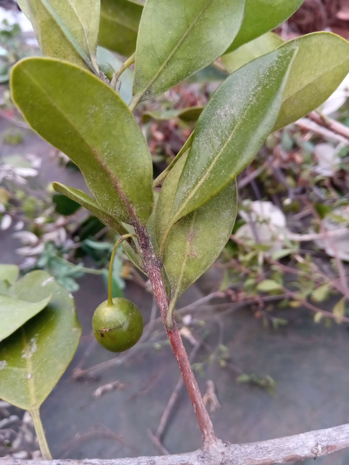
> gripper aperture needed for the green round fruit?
Approx. 0.012 meters
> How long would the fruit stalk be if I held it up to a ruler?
Approx. 0.017 meters
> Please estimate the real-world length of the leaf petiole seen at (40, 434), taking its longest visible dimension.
Approx. 0.014 meters
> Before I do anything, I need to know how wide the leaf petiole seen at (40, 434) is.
Approx. 0.002 meters
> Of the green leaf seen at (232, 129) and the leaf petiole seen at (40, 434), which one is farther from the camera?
The leaf petiole
